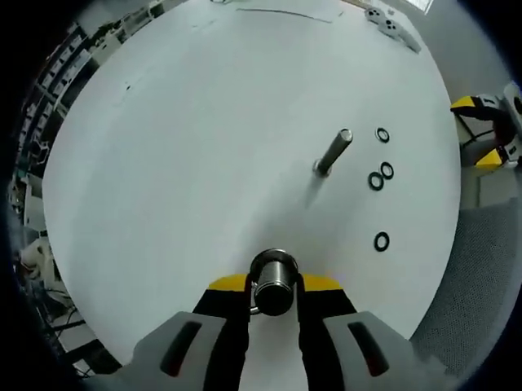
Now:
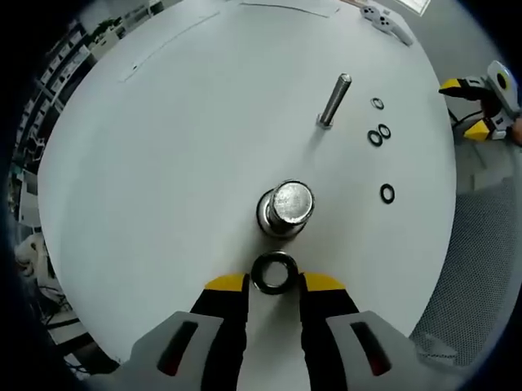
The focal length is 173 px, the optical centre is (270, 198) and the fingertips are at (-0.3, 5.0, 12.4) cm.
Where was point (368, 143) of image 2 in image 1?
[368, 188]
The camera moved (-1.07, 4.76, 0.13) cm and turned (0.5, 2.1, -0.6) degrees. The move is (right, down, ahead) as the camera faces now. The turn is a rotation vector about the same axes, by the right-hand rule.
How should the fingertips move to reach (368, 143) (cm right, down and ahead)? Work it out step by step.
Match in image 1: (368, 188)
Lens distortion: too large to triangulate
Depth by eye: about 14.8 cm
Right of the camera: about 9.9 cm
Down from the camera: about -5.5 cm
Offset = (right, down, depth) - fingertips = (9.9, -5.5, 14.8) - (-0.3, 5.0, 12.4) = (10.2, -10.5, 2.4) cm
Between the fingers? no
